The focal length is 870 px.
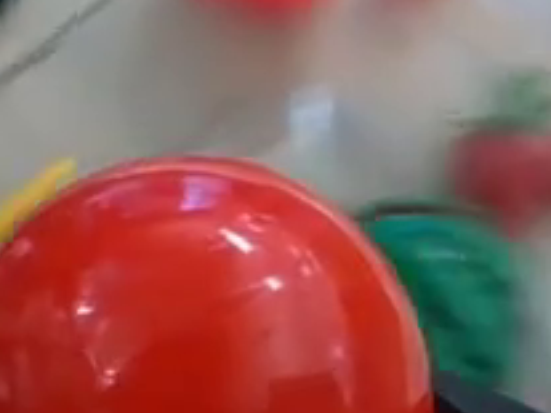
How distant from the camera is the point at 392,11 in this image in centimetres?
31.4

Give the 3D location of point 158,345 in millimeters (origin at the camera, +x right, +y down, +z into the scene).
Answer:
(-11, 13, 79)

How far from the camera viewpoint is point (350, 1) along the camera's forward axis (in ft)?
1.040

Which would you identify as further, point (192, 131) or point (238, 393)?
point (192, 131)

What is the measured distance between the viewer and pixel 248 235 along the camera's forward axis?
3.33 inches

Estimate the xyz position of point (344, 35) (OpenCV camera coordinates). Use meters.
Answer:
(0.022, -0.059, 0.312)

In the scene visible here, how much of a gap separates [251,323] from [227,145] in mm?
221

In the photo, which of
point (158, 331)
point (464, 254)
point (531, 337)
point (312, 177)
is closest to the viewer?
point (158, 331)

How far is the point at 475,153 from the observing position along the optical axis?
10.73 inches

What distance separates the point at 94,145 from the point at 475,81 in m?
0.129

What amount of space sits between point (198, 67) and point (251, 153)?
0.128 feet

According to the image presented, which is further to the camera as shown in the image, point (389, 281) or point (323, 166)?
point (323, 166)

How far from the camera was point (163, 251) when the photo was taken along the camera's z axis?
82mm

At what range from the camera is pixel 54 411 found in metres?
0.077

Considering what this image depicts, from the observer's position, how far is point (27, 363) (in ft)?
0.257

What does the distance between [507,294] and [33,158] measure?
164 millimetres

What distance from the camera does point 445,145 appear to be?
29.5cm

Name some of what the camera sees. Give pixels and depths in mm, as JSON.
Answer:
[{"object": "red ball", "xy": [182, 401], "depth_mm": 78}]
